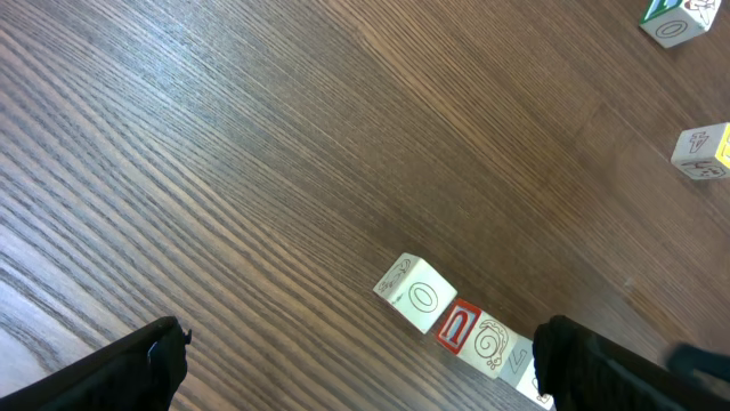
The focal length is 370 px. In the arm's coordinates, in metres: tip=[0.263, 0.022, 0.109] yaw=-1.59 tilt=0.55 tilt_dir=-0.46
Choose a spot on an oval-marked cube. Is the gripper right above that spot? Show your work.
Oval-marked cube: pixel (700, 158)
Going straight down, the gripper lands at: (310, 271)
Error right in the picture: about 0.281 m
Error up in the picture: about 0.078 m
Picture right, in the arm's axes = (cos(yaw), sin(yaw)) = (cos(-1.59), sin(-1.59)) = (-0.019, -1.000)
Picture up, in the arm's axes = (-sin(yaw), cos(yaw)) = (1.000, -0.019)
Move = error right * picture right + error up * picture up = 0.281 * (-0.019, -1.000) + 0.078 * (1.000, -0.019) = (0.073, -0.282) m
Target = tip + move = (0.263, 0.022) + (0.073, -0.282) = (0.336, -0.260) m
Length of the move = sqrt(0.073^2 + (-0.282)^2) = 0.291 m
Lined up (within 0.02 m)? 0.291 >= 0.02, so no
